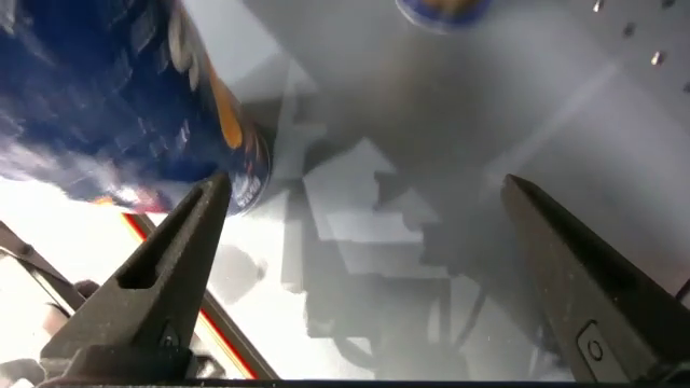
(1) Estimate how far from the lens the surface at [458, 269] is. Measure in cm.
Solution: 21.1 centimetres
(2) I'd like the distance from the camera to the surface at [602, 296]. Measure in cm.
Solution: 7.4 centimetres
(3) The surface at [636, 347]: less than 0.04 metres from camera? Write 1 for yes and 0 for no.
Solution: 0
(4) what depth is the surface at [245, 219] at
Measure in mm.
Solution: 206 millimetres
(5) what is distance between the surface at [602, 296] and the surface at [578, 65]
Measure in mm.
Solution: 222 millimetres
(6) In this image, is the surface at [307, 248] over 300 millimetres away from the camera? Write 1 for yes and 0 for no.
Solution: 0
